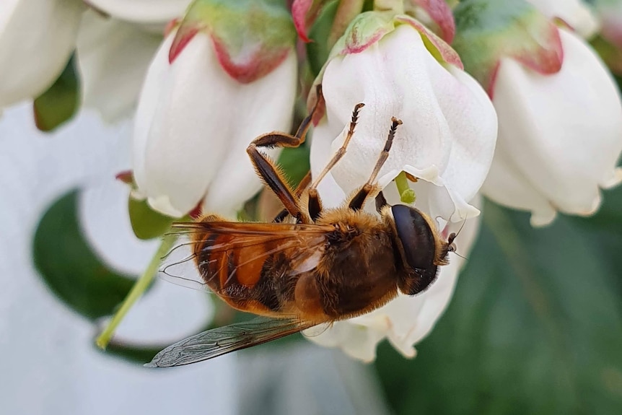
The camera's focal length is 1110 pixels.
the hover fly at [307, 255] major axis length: 1.6 cm
